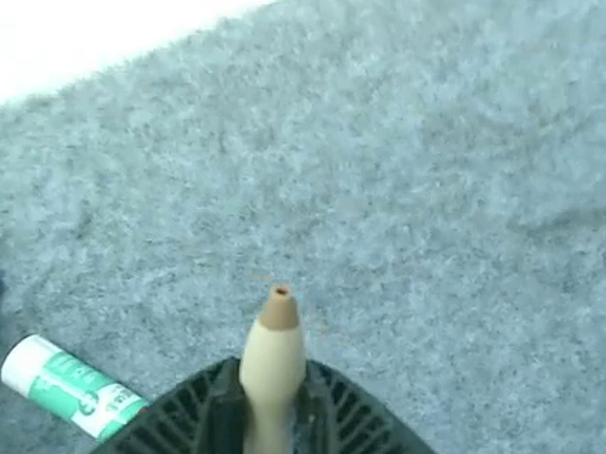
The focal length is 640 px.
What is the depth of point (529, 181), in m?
0.200
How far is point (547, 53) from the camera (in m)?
0.197
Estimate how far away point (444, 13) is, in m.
0.203
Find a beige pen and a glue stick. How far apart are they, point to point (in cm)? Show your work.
Beige pen: at (272, 363), depth ≈ 11.6 cm
Glue stick: at (53, 378), depth ≈ 21.7 cm
Difference across the image ≈ 8.2 cm
Depth difference = 21.7 - 11.6 = 10.1 cm
Straight-line distance = √(difference across the image² + depth difference²) = √(8.2² + 10.1²) = 13.0 cm
